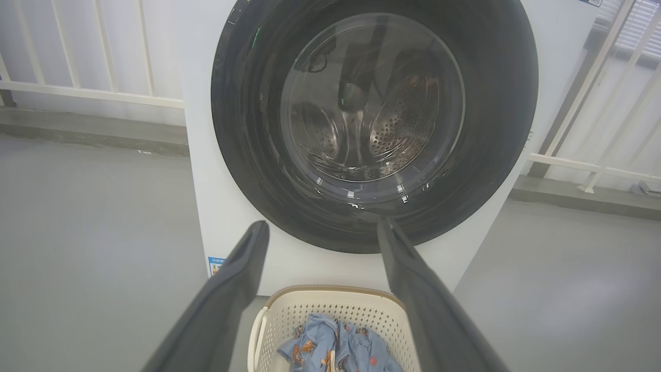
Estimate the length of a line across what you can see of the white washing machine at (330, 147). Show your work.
Actual size ≈ 54.8 cm
Edges: (190, 147), (534, 147)
Apparent size = 534 - 190 = 344 px
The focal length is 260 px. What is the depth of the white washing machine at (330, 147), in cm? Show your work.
Distance from the camera = focal length * actual size / apparent size = 260 * 54.8 / 344 = 41.4 cm
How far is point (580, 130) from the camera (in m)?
1.119
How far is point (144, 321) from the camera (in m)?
0.493
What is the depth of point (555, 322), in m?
0.636
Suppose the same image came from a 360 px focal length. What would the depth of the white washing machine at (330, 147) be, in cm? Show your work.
Distance from the camera = focal length * actual size / apparent size = 360 * 54.8 / 344 = 57.3 cm
